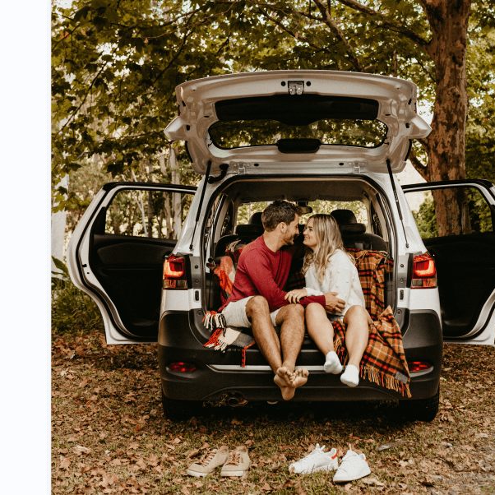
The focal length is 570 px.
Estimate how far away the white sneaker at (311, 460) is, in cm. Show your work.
Opposite edges: (288, 466), (338, 458)
Physical size across the view ≈ 27.6 cm
Size in pixels = √((338 − 288)² + (466 − 458)²) = 51 px
Depth = focal length × physical size / size in pixels = 570 × 27.6 / 51 = 308.5 cm
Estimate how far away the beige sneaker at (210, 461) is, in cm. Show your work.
Opposite edges: (188, 475), (228, 447)
Physical size across the view ≈ 26.8 cm
Size in pixels = √((228 − 188)² + (475 − 447)²) = 49 px
Depth = focal length × physical size / size in pixels = 570 × 26.8 / 49 = 311.8 cm
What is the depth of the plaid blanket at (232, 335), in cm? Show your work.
Opposite edges: (203, 317), (254, 345)
Physical size across the view ≈ 31.0 cm
Size in pixels = √((254 − 203)² + (345 − 317)²) = 58 px
Depth = focal length × physical size / size in pixels = 570 × 31.0 / 58 = 304.7 cm
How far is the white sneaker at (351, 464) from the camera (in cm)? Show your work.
Opposite edges: (335, 472), (370, 472)
Physical size across the view ≈ 18.8 cm
Size in pixels = 370 − 335 = 35 px
Depth = focal length × physical size / size in pixels = 570 × 18.8 / 35 = 306.2 cm
